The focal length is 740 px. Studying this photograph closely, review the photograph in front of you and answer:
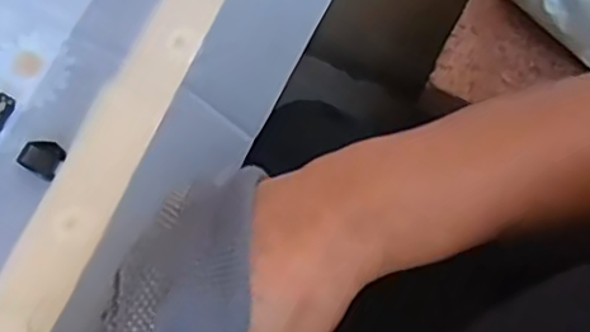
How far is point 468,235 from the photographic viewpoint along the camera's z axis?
0.312m

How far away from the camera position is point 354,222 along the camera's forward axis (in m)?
0.293

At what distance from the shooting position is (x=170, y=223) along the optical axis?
301 mm

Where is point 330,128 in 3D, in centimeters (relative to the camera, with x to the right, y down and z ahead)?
(2.4, -2.6, 51.7)

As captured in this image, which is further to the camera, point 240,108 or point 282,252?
point 240,108

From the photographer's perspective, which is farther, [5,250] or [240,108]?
[240,108]

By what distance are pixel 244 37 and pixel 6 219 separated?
0.169 metres

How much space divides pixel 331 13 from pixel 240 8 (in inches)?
19.10

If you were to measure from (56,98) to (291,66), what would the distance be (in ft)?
0.456

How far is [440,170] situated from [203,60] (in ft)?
0.534

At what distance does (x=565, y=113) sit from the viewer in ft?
1.115

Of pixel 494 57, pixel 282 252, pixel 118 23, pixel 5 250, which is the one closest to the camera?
pixel 282 252

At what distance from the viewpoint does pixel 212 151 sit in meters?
0.418

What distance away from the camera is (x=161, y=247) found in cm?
29.1

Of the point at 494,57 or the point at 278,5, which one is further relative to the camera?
the point at 494,57

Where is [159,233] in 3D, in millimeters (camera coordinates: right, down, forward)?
(-56, 28, 298)

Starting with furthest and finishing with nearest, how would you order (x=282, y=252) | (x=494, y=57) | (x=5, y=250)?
1. (x=494, y=57)
2. (x=5, y=250)
3. (x=282, y=252)

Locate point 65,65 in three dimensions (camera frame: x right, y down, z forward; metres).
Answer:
(-0.129, -0.057, 0.406)

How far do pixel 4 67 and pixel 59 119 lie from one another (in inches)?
1.86

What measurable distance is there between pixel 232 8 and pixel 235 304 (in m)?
0.209

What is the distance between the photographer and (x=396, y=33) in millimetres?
891

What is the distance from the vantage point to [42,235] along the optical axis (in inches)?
14.53

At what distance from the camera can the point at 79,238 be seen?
1.223 feet
